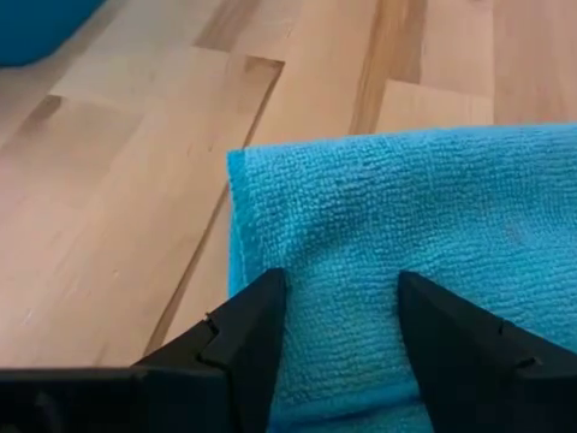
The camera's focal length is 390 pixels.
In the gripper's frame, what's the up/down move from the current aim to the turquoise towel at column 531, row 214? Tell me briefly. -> 0.5 inches up.
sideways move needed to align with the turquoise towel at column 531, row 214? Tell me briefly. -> Just about 2.5 inches to the right.
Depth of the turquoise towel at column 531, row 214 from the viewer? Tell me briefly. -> Somewhere near 5.0 inches.
